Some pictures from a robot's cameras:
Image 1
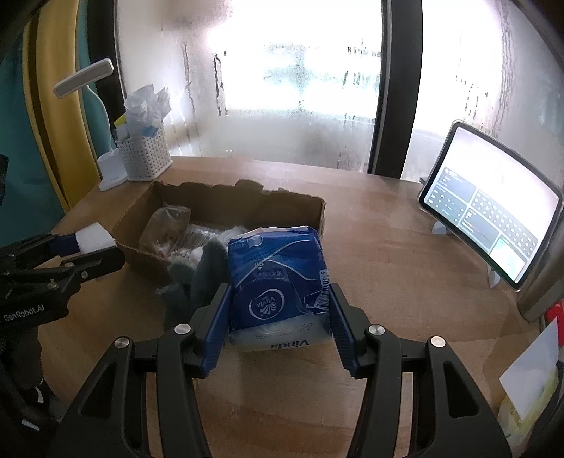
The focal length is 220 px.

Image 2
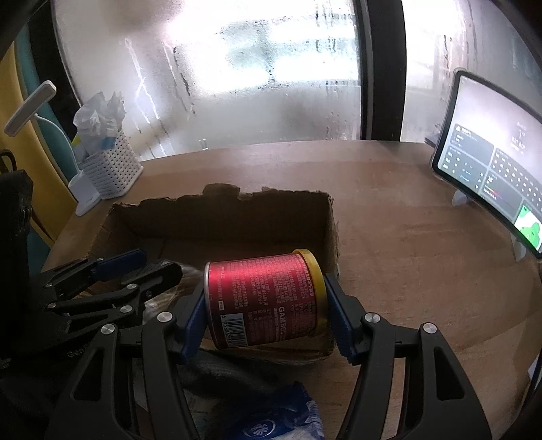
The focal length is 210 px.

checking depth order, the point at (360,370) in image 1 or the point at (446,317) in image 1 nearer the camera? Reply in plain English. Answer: The point at (360,370) in image 1 is closer.
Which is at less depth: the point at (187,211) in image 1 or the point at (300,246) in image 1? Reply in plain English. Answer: The point at (300,246) in image 1 is in front.
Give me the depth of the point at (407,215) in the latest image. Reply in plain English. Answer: It's roughly 208mm from the lens.
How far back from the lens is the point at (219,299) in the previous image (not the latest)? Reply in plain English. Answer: Estimated at 97mm.
